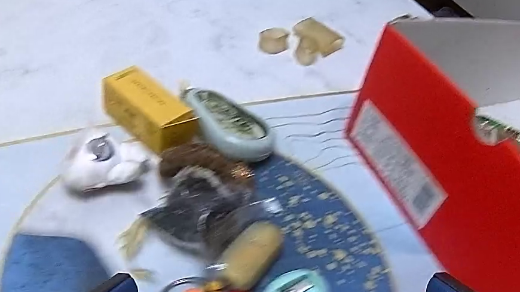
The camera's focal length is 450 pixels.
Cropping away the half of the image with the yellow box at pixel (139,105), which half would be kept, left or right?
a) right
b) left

a

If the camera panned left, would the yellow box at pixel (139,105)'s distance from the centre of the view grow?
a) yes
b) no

b

